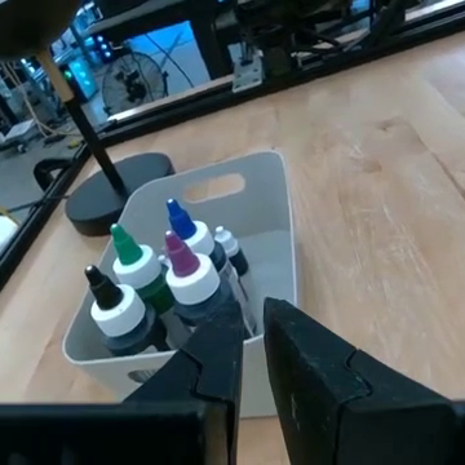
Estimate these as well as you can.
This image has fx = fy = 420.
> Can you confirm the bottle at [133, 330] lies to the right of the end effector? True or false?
False
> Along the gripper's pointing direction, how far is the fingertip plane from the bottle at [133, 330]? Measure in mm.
Approx. 106 millimetres
